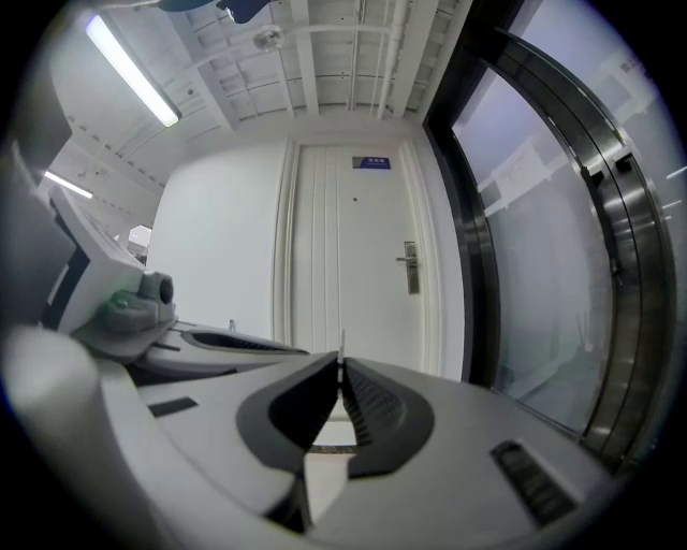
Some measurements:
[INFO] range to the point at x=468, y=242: 89.9 centimeters.
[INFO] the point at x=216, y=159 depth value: 107.1 centimeters.
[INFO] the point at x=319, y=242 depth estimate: 99.9 centimeters.
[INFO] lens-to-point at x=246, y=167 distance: 104.6 centimeters.
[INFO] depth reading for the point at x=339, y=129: 110.5 centimeters.
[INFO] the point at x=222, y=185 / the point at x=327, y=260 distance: 106.3 centimeters.
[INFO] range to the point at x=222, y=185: 102.2 centimeters.
